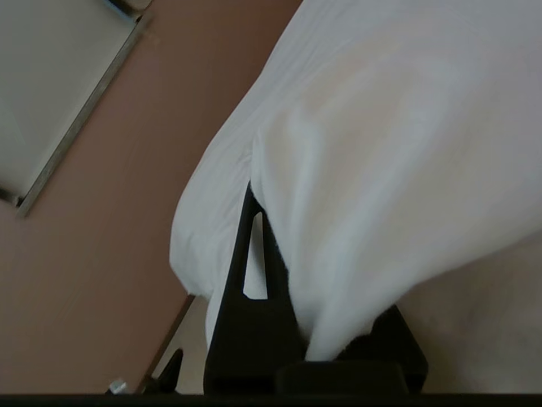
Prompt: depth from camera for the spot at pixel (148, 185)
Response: 1.70 metres

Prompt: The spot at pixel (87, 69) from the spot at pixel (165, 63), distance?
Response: 0.33 metres

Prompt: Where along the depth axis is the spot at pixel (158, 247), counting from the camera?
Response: 1.78 metres

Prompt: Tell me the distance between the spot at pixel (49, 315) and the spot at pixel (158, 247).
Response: 0.55 metres

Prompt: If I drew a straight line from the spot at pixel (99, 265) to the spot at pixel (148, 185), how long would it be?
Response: 0.43 metres

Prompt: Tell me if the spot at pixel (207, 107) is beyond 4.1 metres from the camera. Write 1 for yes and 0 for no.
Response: 0

